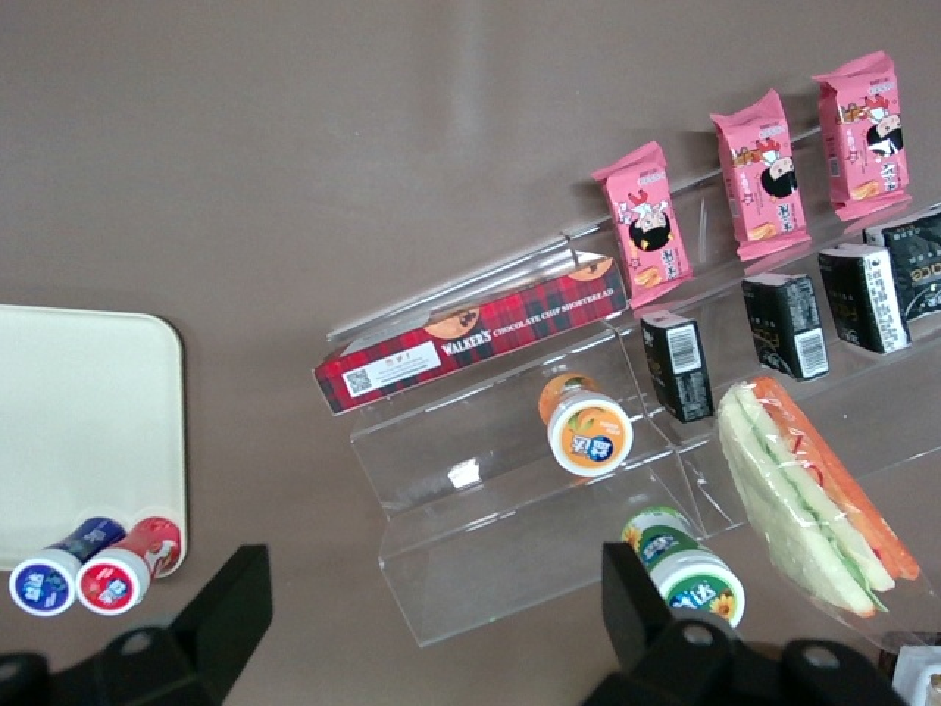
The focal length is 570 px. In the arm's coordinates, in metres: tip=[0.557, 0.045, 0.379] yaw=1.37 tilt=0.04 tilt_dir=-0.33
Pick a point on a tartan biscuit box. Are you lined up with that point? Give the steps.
Tartan biscuit box: at (471, 336)
Going straight down, the gripper lands at: (467, 363)
Offset right in the picture ~ 0.004 m
Offset up in the picture ~ 0.021 m
Picture right, in the arm's axes = (cos(yaw), sin(yaw)) = (cos(1.37), sin(1.37)) = (0.199, 0.980)
Picture up, in the arm's axes = (-sin(yaw), cos(yaw)) = (-0.980, 0.199)
Move = offset right * picture right + offset up * picture up = 0.004 * (0.199, 0.980) + 0.021 * (-0.980, 0.199) = (-0.020, 0.008) m
Goal = tip + move = (0.557, 0.045) + (-0.020, 0.008) = (0.537, 0.053) m
Distance to move = sqrt((-0.020)**2 + 0.008**2) = 0.022 m
Lined up (within 0.02 m)? 0.022 >= 0.02, so no
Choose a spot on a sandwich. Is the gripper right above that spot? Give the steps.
Sandwich: at (807, 499)
Going straight down, the gripper lands at: (467, 363)
Offset right in the picture ~ 0.206 m
Offset up in the picture ~ -0.068 m
Picture right, in the arm's axes = (cos(yaw), sin(yaw)) = (cos(1.37), sin(1.37)) = (0.199, 0.980)
Picture up, in the arm's axes = (-sin(yaw), cos(yaw)) = (-0.980, 0.199)
Move = offset right * picture right + offset up * picture up = 0.206 * (0.199, 0.980) + (-0.068) * (-0.980, 0.199) = (0.108, 0.188) m
Goal = tip + move = (0.557, 0.045) + (0.108, 0.188) = (0.665, 0.233) m
Distance to move = sqrt(0.108**2 + 0.188**2) = 0.217 m
Lined up (within 0.02 m)? 0.217 >= 0.02, so no
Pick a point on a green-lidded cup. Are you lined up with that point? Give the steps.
Green-lidded cup: at (687, 571)
Going straight down, the gripper lands at: (467, 363)
Offset right in the picture ~ 0.128 m
Offset up in the picture ~ -0.104 m
Picture right, in the arm's axes = (cos(yaw), sin(yaw)) = (cos(1.37), sin(1.37)) = (0.199, 0.980)
Picture up, in the arm's axes = (-sin(yaw), cos(yaw)) = (-0.980, 0.199)
Move = offset right * picture right + offset up * picture up = 0.128 * (0.199, 0.980) + (-0.104) * (-0.980, 0.199) = (0.127, 0.105) m
Goal = tip + move = (0.557, 0.045) + (0.127, 0.105) = (0.684, 0.150) m
Distance to move = sqrt(0.127**2 + 0.105**2) = 0.165 m
Lined up (within 0.02 m)? 0.165 >= 0.02, so no
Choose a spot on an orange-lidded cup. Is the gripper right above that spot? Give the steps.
Orange-lidded cup: at (590, 427)
Going straight down, the gripper lands at: (467, 363)
Offset right in the picture ~ 0.081 m
Offset up in the picture ~ -0.032 m
Picture right, in the arm's axes = (cos(yaw), sin(yaw)) = (cos(1.37), sin(1.37)) = (0.199, 0.980)
Picture up, in the arm's axes = (-sin(yaw), cos(yaw)) = (-0.980, 0.199)
Move = offset right * picture right + offset up * picture up = 0.081 * (0.199, 0.980) + (-0.032) * (-0.980, 0.199) = (0.047, 0.073) m
Goal = tip + move = (0.557, 0.045) + (0.047, 0.073) = (0.604, 0.118) m
Distance to move = sqrt(0.047**2 + 0.073**2) = 0.087 m
Lined up (within 0.02 m)? 0.087 >= 0.02, so no
